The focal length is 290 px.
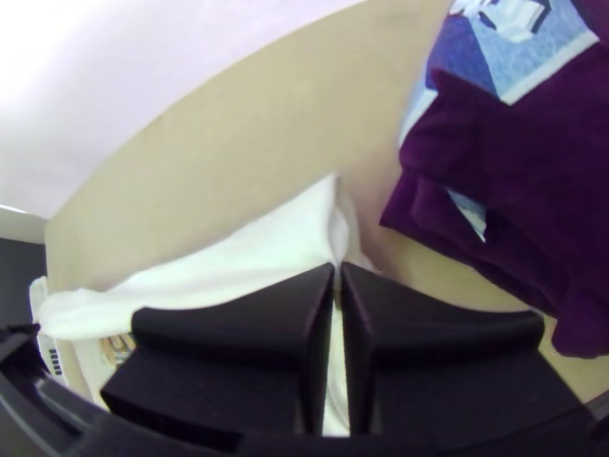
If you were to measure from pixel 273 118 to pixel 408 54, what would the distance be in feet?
0.426

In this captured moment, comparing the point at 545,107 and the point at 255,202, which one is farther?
the point at 255,202

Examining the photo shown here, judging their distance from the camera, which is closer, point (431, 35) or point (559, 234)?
point (559, 234)

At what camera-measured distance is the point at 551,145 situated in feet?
0.207

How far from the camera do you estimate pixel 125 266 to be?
0.327 m

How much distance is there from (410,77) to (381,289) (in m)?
0.191

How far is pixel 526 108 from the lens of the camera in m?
0.065

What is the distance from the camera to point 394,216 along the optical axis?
6.99 inches

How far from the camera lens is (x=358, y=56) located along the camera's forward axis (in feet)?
0.700

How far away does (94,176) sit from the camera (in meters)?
0.397

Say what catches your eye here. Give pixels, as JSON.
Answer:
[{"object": "shirt", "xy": [271, 245]}]

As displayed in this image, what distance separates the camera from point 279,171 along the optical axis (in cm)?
23.5

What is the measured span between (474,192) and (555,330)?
0.076 meters

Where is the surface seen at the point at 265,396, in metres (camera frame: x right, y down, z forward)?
(-0.006, 0.024, 0.036)

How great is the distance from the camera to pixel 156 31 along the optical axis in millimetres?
305

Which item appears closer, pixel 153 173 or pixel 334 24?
pixel 334 24

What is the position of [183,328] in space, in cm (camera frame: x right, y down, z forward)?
(-1.9, 1.6, 4.1)

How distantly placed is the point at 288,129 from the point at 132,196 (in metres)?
0.237
